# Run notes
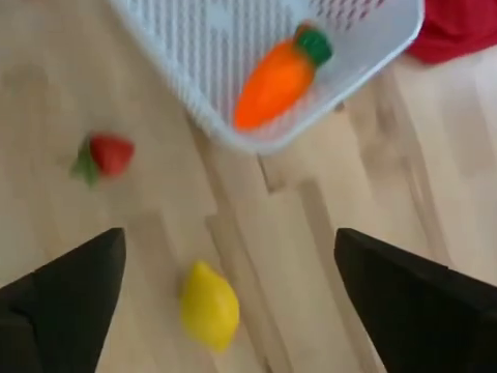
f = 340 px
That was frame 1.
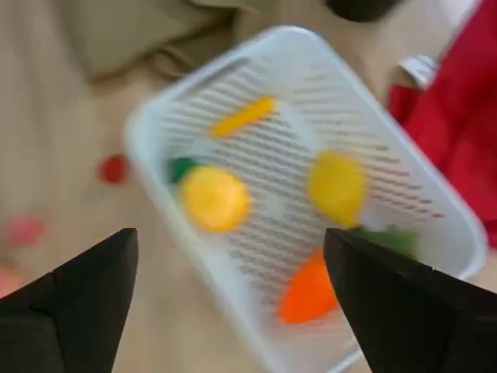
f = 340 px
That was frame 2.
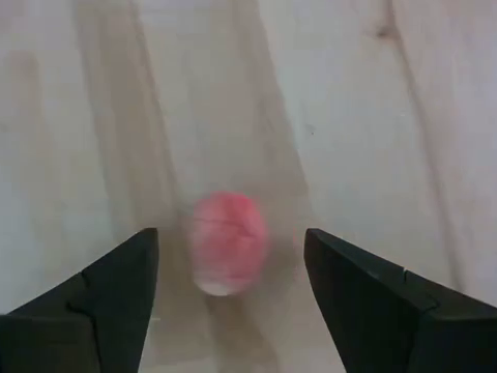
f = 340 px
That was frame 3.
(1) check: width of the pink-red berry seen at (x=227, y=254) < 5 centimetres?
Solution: Yep
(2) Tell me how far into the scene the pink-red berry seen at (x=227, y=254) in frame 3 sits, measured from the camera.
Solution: Approximately 10.1 centimetres.
